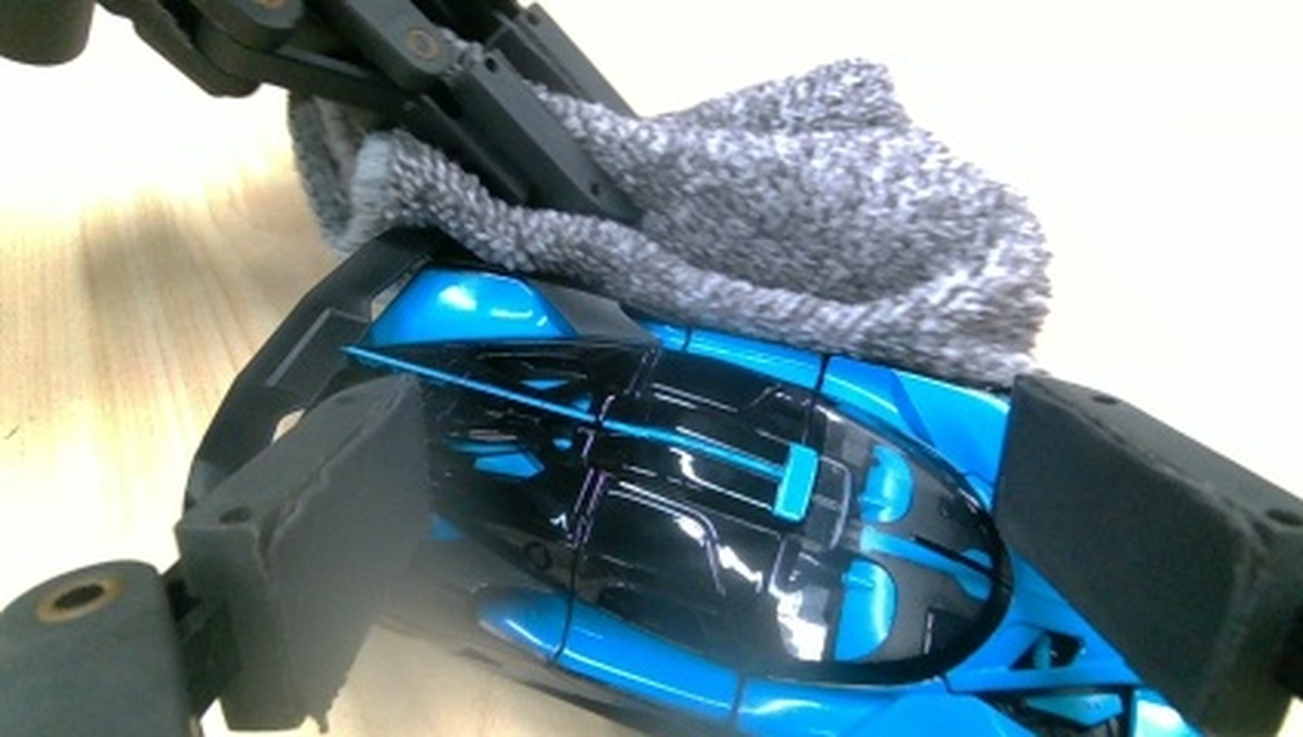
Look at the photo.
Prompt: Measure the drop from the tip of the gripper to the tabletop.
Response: about 2.2 cm

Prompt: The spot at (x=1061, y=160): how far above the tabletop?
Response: about 0.0 cm

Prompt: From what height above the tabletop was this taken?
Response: about 11.8 cm

